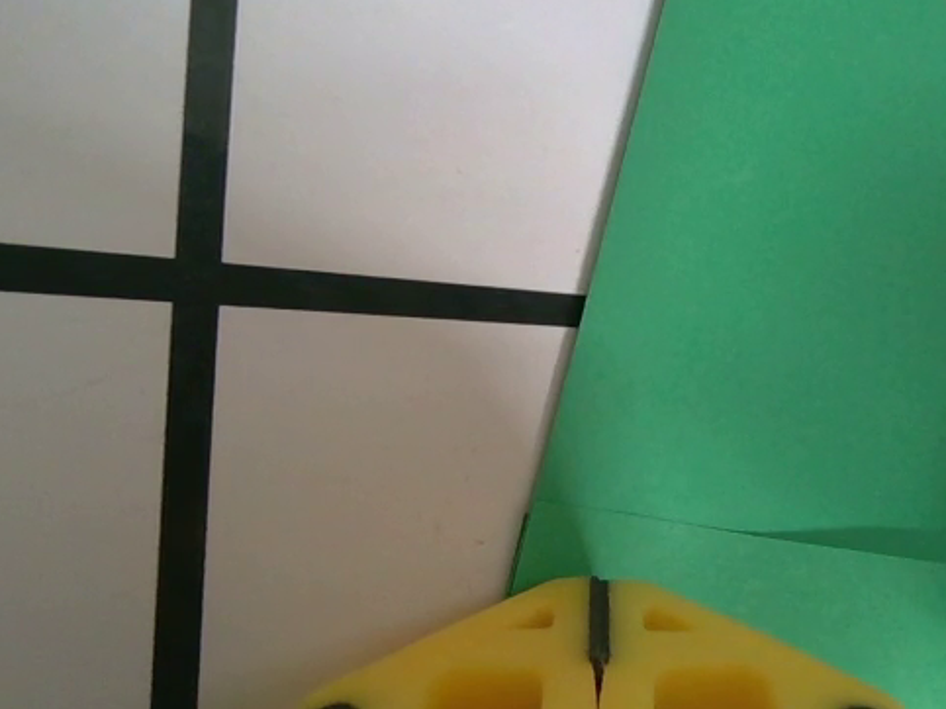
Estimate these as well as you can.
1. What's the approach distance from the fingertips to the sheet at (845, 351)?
Estimated 3.9 cm.
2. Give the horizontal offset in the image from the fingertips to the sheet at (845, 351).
It comes to 3.9 cm right.
